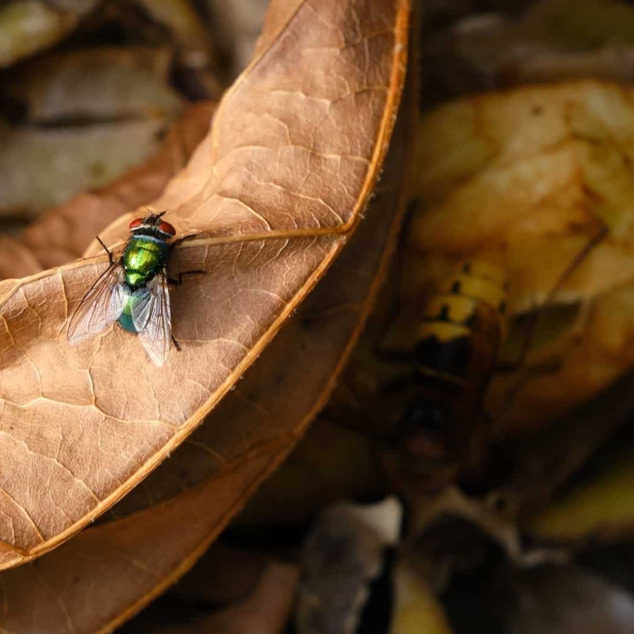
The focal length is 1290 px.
Estimate depth: the fly at (134, 290). Reply in plain English.
=> Estimated at 9.1 cm.
Which object has the greater depth, the point at (344, 461) or the point at (338, 83)? Reply in plain English.
=> The point at (344, 461), it's more distant.
How far does the camera sit from the point at (143, 271)? Reply in plain English.
=> It's 9.0 cm away.
